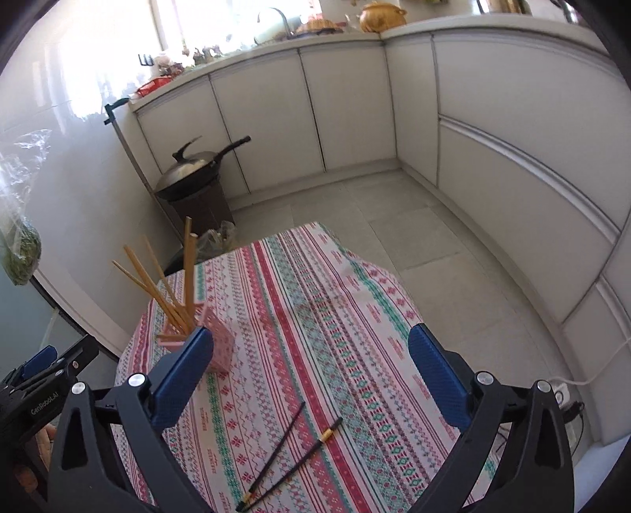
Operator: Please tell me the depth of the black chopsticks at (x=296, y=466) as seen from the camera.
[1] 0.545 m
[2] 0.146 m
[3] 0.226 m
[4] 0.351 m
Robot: 3
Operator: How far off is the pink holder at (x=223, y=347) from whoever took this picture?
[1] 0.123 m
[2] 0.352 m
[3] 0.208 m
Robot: 2
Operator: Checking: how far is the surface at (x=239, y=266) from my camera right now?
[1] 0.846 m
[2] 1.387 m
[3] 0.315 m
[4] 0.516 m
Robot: 4
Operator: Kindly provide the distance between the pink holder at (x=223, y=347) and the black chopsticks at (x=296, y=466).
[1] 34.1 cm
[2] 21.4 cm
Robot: 2
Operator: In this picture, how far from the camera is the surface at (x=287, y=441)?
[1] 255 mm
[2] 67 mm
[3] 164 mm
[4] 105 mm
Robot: 1
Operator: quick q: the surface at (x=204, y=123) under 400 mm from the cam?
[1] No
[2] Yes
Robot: 1
